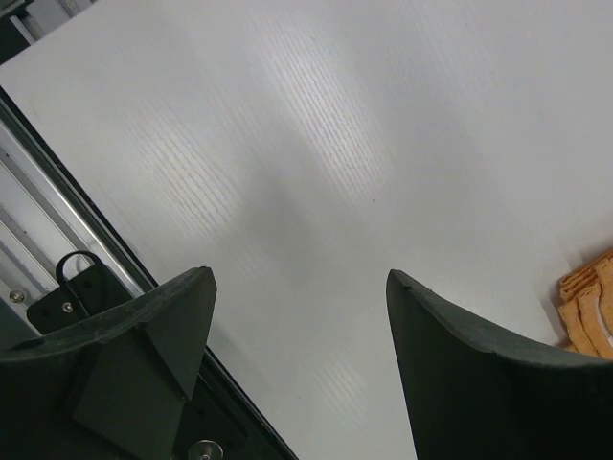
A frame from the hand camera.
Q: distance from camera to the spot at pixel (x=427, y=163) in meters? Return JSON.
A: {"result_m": 0.289}
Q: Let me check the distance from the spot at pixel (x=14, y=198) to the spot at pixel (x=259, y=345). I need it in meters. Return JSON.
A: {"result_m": 0.213}
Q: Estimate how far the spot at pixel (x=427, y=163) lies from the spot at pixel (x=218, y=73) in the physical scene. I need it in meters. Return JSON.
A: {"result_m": 0.167}
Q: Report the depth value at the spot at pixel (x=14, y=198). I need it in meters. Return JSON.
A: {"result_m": 0.267}
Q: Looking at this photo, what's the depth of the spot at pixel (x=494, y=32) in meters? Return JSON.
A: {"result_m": 0.271}
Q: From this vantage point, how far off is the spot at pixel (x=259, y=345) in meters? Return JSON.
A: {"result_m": 0.313}
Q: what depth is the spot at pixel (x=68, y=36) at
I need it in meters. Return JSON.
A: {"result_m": 0.247}
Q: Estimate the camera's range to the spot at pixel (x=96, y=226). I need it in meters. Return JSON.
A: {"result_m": 0.278}
